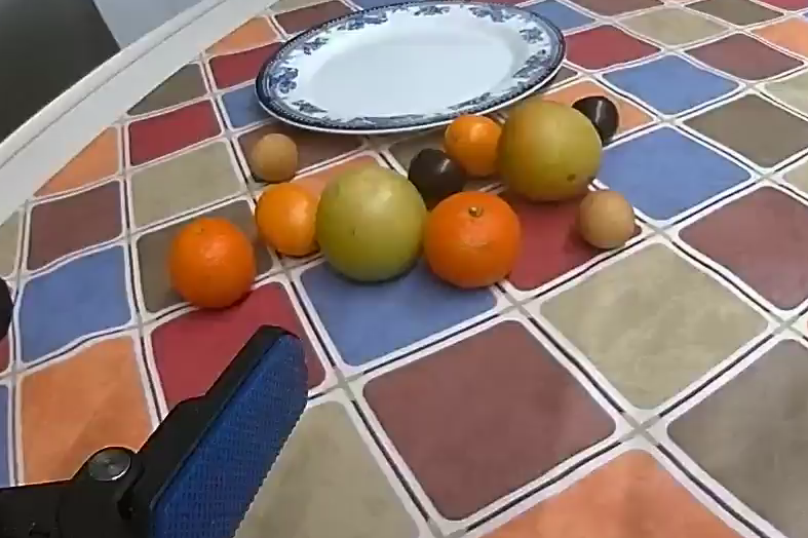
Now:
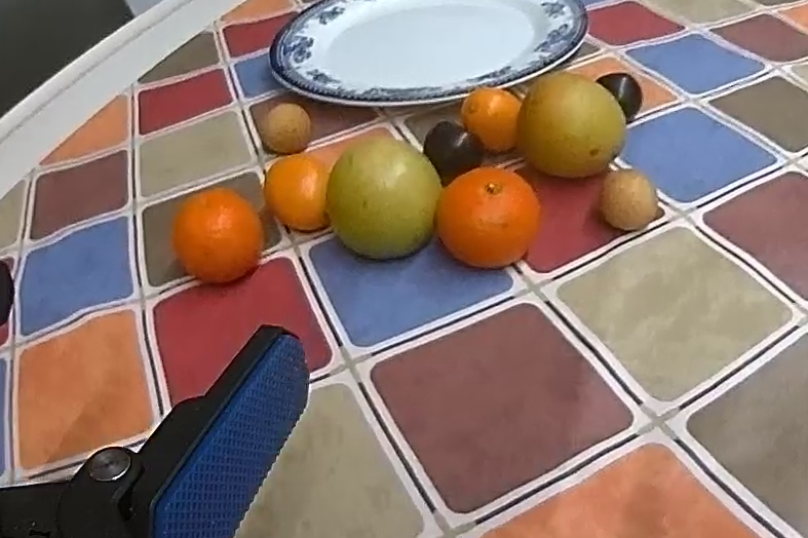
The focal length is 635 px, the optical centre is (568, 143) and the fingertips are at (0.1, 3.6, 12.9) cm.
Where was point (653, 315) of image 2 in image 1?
[633, 329]
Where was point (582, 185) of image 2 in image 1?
[561, 207]
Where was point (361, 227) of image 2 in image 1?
[350, 252]
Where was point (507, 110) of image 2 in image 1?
[488, 136]
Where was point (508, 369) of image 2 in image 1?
[495, 383]
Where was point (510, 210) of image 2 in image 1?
[492, 232]
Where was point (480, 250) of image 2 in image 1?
[465, 271]
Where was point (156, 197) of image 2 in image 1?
[150, 226]
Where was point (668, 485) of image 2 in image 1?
[652, 489]
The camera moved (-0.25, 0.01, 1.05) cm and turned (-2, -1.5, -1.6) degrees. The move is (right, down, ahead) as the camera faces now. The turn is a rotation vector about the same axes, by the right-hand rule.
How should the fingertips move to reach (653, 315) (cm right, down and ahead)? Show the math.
Match in image 1: (633, 329)
Lens distortion: small
Corrected for the turn = (633, 329) rotated by (2, 1.5, 1.6) degrees = (644, 308)
Shift in x = 644 - 653 = -9 px, too small to triangulate
Estimated depth ~ 22.8 cm
Right of the camera ~ 3.2 cm
Down from the camera ~ 6.4 cm
Offset = (right, down, depth) - fingertips = (3.2, 6.4, 22.8) - (0.1, 3.6, 12.9) = (3.1, 2.8, 9.9) cm
Would closing now pinch that exact spot? no
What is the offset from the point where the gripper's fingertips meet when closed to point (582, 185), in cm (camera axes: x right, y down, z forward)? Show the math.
Match in image 1: (561, 207)
Lens distortion: small
Corrected for the turn = (561, 207) rotated by (2, 1.5, 1.6) degrees = (576, 185)
Shift in x = 576 - 582 = -6 px, too small to triangulate
Estimated depth ~ 29.4 cm
Right of the camera = (x - centre x) * depth / focal length = (582 - 568) * 29.4 / 635 = 0.6 cm
Down from the camera = (y - centre y) * depth / focal length = (185 - 143) * 29.4 / 635 = 1.9 cm
Offset = (right, down, depth) - fingertips = (0.6, 1.9, 29.4) - (0.1, 3.6, 12.9) = (0.5, -1.7, 16.5) cm
Would closing now pinch that exact spot? no
